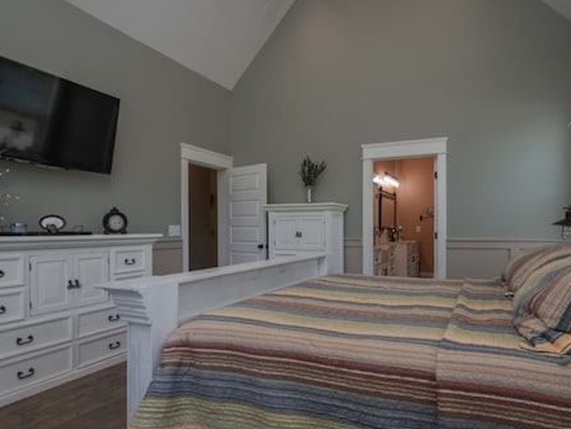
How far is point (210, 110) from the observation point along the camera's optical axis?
4.99 m

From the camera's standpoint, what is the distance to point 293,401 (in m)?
1.25

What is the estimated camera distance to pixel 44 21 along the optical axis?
3.28m

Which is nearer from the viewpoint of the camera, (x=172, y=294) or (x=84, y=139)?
(x=172, y=294)

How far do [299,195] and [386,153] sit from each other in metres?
1.23

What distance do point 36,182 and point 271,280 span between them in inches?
83.5

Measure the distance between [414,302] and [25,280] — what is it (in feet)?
8.17

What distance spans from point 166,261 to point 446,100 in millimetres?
3586

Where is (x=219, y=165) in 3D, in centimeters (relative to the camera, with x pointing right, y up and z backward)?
(-85, 64, -509)

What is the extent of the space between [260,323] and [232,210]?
3.72 metres

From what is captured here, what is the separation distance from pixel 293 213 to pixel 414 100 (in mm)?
1909

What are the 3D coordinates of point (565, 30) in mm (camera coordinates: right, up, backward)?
(2786, 1830, -3469)

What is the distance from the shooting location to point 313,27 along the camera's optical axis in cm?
480

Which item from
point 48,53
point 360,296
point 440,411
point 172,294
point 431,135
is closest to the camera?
point 440,411

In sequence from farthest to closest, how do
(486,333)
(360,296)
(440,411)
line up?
(360,296), (486,333), (440,411)

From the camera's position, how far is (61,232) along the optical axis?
10.0 ft

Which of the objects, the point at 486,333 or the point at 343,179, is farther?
the point at 343,179

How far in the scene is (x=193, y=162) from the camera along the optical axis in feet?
15.5

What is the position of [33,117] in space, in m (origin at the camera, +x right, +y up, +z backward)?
(-1.83, 0.71, -3.00)

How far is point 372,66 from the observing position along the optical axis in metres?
4.41

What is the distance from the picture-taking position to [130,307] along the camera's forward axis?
149 centimetres

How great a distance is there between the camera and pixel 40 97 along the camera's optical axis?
3.04 m

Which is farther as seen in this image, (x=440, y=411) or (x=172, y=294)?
(x=172, y=294)
